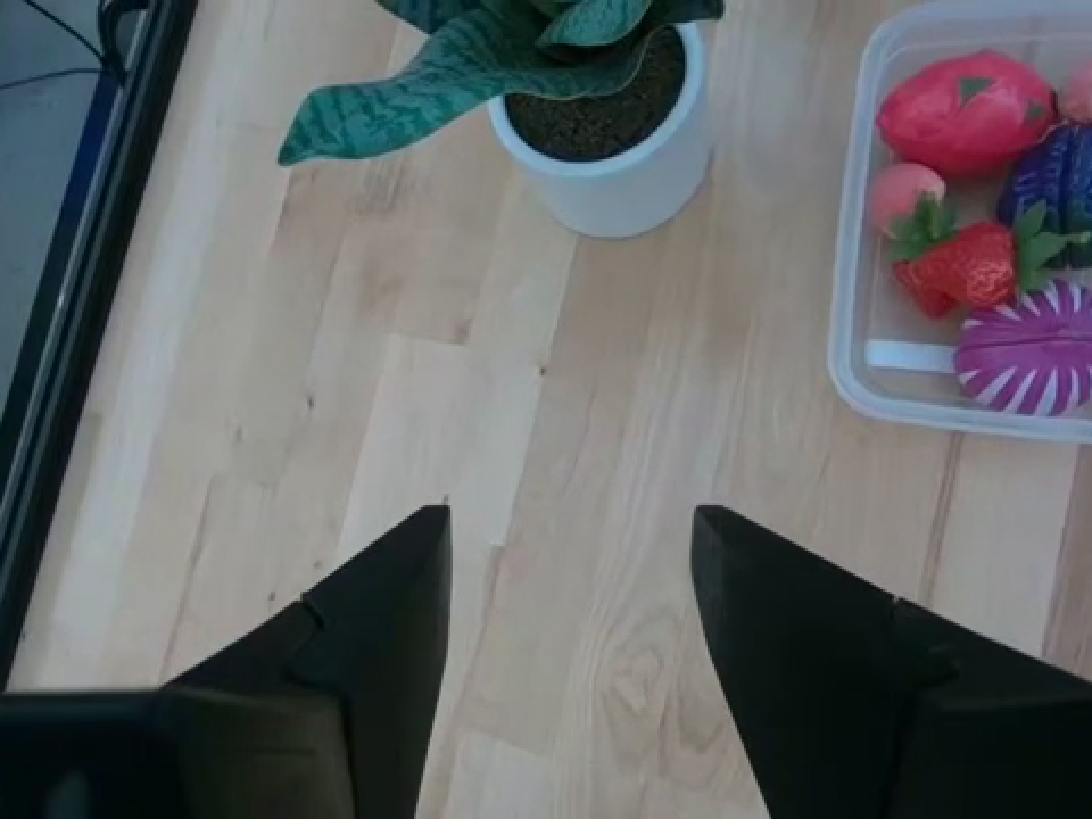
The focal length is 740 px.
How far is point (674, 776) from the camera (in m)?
0.34
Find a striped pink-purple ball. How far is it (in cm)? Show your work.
Location: (1038, 353)
Opposite edges: (1020, 296), (1062, 412)
Apparent size = sqrt((1062 - 1020)^2 + (412 - 296)^2) = 123 px
Real size: about 4.8 cm
Distance = focal length * real size / apparent size = 740 * 4.8 / 123 = 28.9 cm
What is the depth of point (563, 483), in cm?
37.2
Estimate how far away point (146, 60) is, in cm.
48.1
